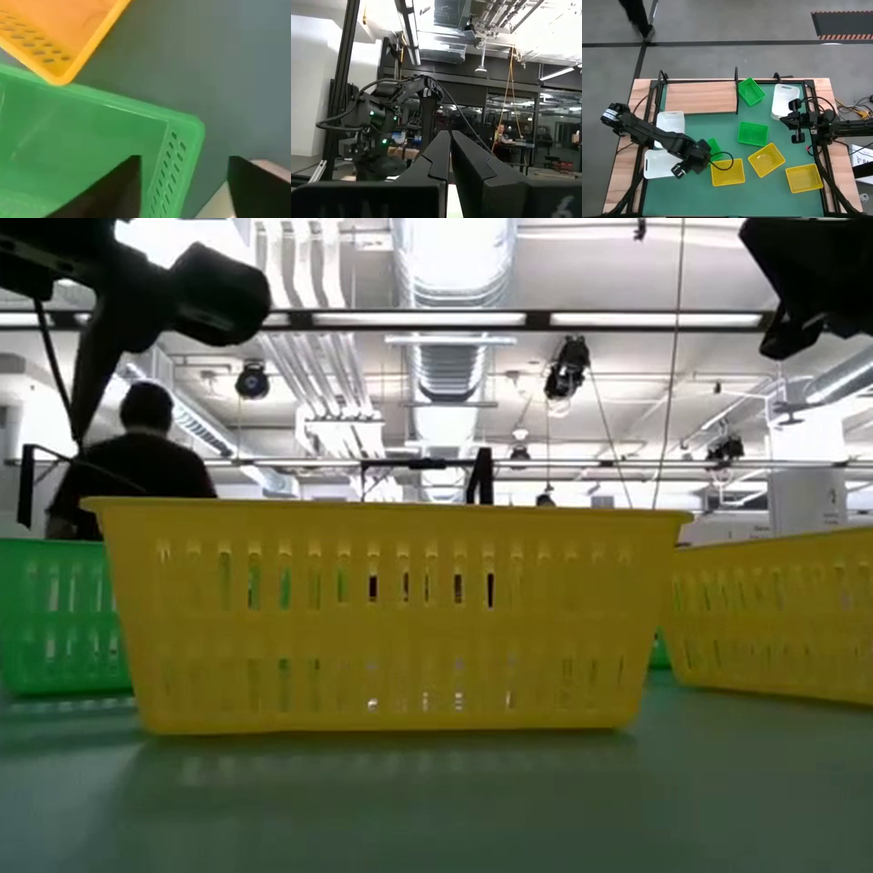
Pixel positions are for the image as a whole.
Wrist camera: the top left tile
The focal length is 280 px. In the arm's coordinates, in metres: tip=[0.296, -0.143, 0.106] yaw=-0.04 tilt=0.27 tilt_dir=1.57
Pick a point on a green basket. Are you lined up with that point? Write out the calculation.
Green basket: at (46, 163)
Going straight down, the gripper lands at: (177, 137)
Gap right in the image ≈ -0.104 m
Gap up in the image ≈ -0.025 m
Image right, in the arm's axes = (cos(yaw), sin(yaw)) = (cos(-0.04), sin(-0.04)) = (0.999, -0.040)
Image up, in the arm's axes = (-sin(yaw), cos(yaw)) = (0.040, 0.999)
Move = gap right × image right + gap up × image up = -0.104 × (0.999, -0.040) + (-0.025) × (0.040, 0.999) = (-0.105, -0.021) m
Target = tip + move = (0.296, -0.143) + (-0.105, -0.021) = (0.191, -0.164) m
Distance to move = √((-0.105)² + (-0.021)²) = 0.107 m
Lined up (within 0.02 m)? 0.107 ≥ 0.02, so no
